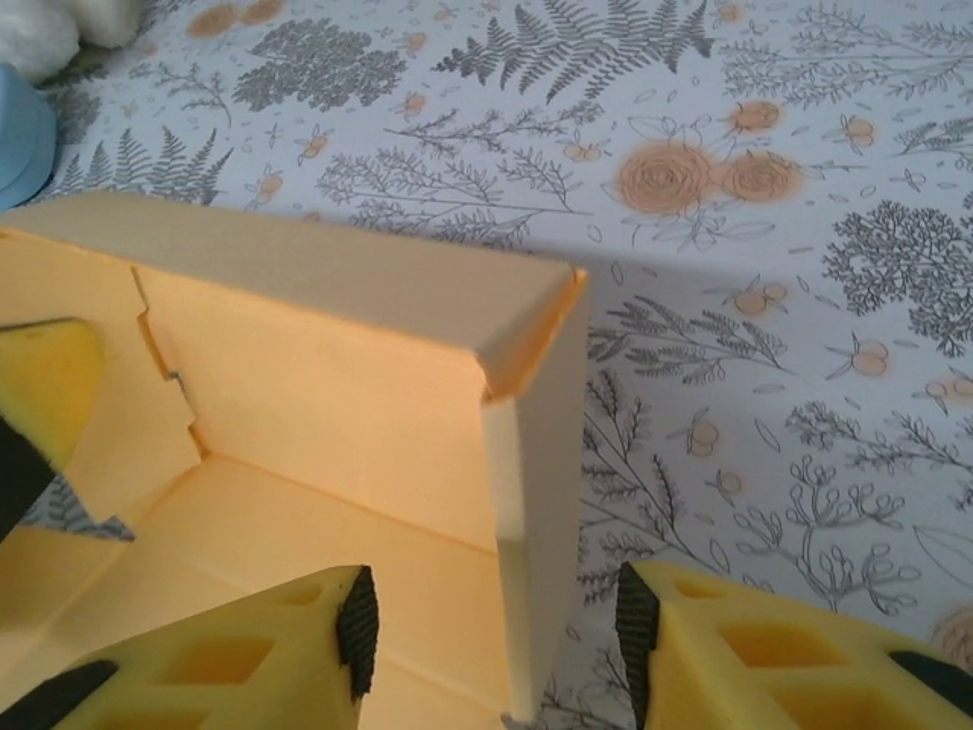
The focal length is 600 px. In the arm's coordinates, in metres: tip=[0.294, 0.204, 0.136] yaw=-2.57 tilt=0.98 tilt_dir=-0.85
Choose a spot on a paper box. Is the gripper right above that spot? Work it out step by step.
Paper box: pixel (326, 396)
Spot straight below the gripper: (578, 648)
Error right in the image ≈ -0.058 m
Error up in the image ≈ 0.063 m
Image right, in the arm's axes = (cos(yaw), sin(yaw)) = (cos(-2.57), sin(-2.57)) = (-0.841, -0.541)
Image up, in the arm's axes = (-sin(yaw), cos(yaw)) = (0.541, -0.841)
Move = error right × image right + error up × image up = -0.058 × (-0.841, -0.541) + 0.063 × (0.541, -0.841) = (0.083, -0.022) m
Goal = tip + move = (0.294, 0.204) + (0.083, -0.022) = (0.377, 0.182) m
Length of the move = √(0.083² + (-0.022)²) = 0.086 m
Lined up (within 0.02 m)? 0.086 ≥ 0.02, so no
